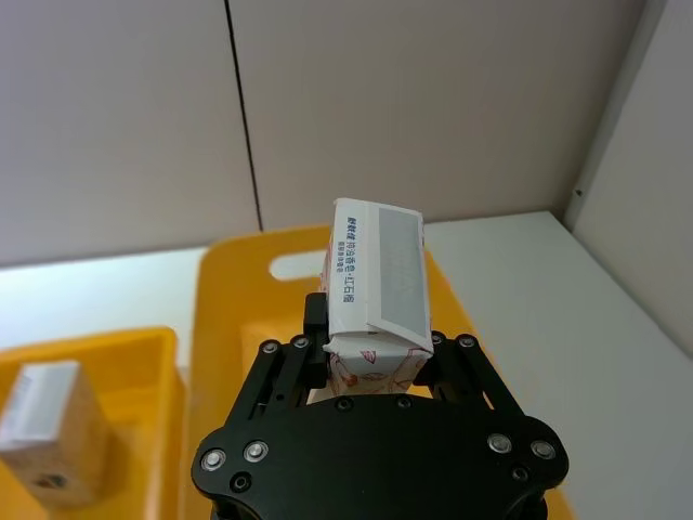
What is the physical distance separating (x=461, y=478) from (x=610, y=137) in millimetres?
511

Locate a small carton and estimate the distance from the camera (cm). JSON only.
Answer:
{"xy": [374, 282], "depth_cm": 14.9}

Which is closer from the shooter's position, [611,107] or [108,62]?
[108,62]

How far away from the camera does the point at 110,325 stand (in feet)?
1.437

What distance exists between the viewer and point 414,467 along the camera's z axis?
0.332 feet

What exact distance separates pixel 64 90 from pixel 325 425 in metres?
0.406

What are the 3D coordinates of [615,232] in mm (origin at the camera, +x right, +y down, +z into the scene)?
(311, -30, 491)

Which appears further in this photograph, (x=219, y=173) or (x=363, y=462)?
(x=219, y=173)

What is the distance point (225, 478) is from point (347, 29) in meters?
0.379

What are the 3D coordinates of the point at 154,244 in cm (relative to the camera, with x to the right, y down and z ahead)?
(-23.0, -1.6, 50.3)

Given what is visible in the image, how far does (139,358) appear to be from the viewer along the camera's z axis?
13.87 inches

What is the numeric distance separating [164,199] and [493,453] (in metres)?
0.444

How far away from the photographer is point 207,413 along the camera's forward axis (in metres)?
0.292

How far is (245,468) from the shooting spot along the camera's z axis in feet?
0.340

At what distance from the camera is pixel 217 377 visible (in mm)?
330

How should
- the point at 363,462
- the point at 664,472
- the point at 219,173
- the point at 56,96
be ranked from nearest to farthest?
the point at 363,462
the point at 664,472
the point at 56,96
the point at 219,173

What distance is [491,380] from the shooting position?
0.139 m

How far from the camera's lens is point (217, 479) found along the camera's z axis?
0.102m
